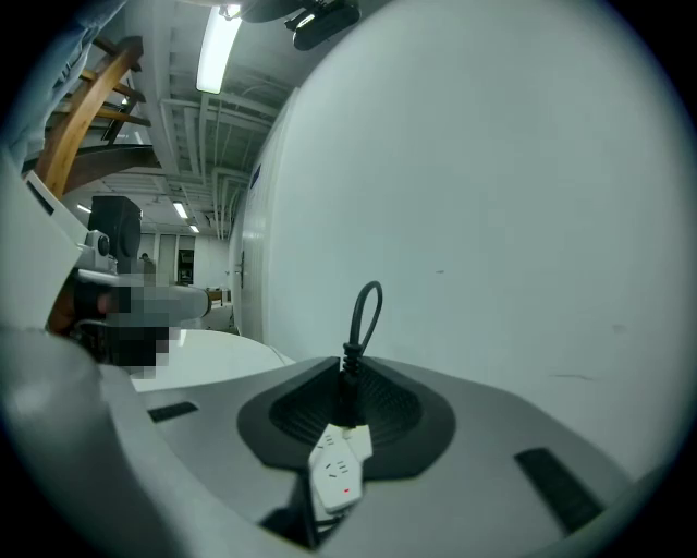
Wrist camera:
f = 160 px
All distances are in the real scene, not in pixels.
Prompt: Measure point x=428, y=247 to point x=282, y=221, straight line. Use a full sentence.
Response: Measured point to point, point x=428, y=247 and point x=282, y=221 are 20 inches apart.

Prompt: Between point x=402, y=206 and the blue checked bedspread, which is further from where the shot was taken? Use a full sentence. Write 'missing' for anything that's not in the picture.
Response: missing

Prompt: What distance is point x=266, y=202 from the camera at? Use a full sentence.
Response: The z-distance from the camera to point x=266, y=202 is 29 inches.

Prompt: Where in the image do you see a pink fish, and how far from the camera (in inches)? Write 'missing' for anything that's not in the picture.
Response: missing

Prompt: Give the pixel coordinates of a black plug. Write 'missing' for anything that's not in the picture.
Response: x=347, y=393

